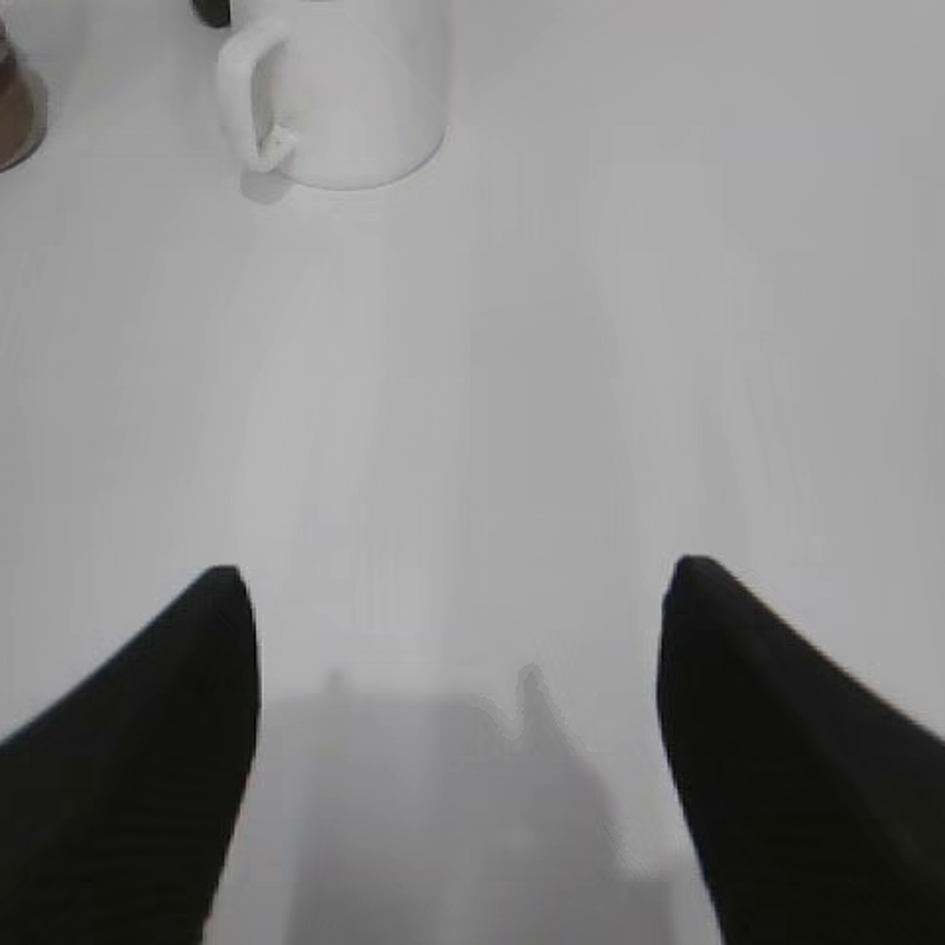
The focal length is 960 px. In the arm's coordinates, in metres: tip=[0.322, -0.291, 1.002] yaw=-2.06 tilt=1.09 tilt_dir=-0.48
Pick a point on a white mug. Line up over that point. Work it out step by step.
White mug: at (343, 89)
Spot straight below the gripper: (473, 924)
Offset right in the image ~ -0.042 m
Offset up in the image ~ 0.272 m
Image right, in the arm's axes = (cos(yaw), sin(yaw)) = (cos(-2.06), sin(-2.06)) = (-0.470, -0.883)
Image up, in the arm's axes = (-sin(yaw), cos(yaw)) = (0.883, -0.470)
Move = offset right * image right + offset up * image up = -0.042 * (-0.470, -0.883) + 0.272 * (0.883, -0.470) = (0.260, -0.091) m
Goal = tip + move = (0.322, -0.291) + (0.260, -0.091) = (0.582, -0.382) m
Length of the move = sqrt(0.260**2 + (-0.091)**2) = 0.275 m
Lined up before the move (within 0.02 m)? 0.275 >= 0.02, so no
